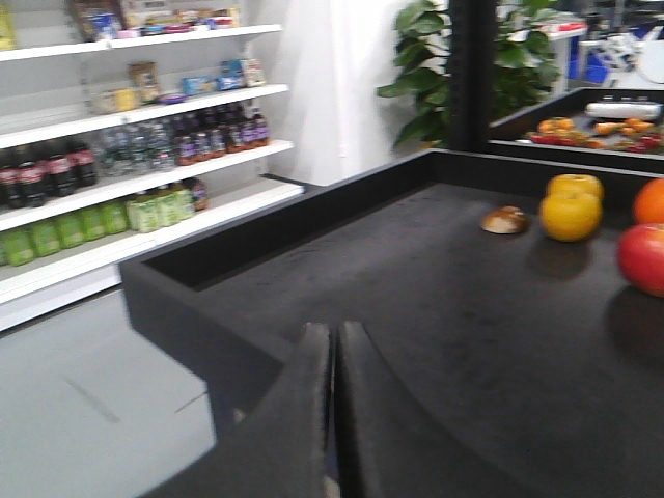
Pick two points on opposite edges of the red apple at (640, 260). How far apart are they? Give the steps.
Physical span ≈ 7.9 cm
Endpoints: (640, 224), (640, 288)
Apparent span = 288 - 224 = 64 px
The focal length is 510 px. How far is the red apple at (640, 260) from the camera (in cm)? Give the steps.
Depth = focal length * physical span / apparent span = 510 * 7.9 / 64 = 63.0 cm
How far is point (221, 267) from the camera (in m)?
0.77
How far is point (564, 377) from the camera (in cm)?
51.9
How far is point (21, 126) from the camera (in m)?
2.28
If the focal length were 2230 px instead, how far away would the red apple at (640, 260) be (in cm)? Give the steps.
Depth = focal length * physical span / apparent span = 2230 * 7.9 / 64 = 275.3 cm
